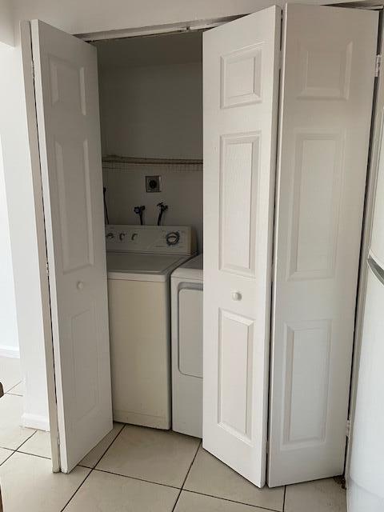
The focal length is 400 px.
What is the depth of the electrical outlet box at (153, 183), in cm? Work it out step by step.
Opposite edges: (153, 175), (153, 193)
True size ≈ 12.8 cm
Size in the image = 193 − 175 = 18 px
Distance = focal length × true size / size in the image = 400 × 12.8 / 18 = 284.4 cm
